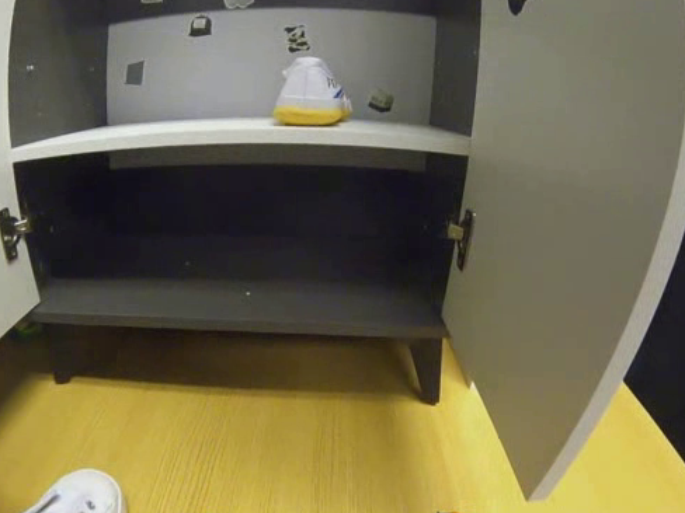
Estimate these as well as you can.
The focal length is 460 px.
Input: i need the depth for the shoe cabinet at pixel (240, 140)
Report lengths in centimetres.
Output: About 38.0 centimetres.
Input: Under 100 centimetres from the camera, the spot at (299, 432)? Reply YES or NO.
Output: YES.
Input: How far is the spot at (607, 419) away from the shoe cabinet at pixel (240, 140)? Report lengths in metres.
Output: About 0.566 metres.
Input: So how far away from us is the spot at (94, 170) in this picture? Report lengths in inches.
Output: About 23.3 inches.
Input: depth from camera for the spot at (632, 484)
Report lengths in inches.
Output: About 14.2 inches.
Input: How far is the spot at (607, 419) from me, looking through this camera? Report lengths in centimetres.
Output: About 47.4 centimetres.
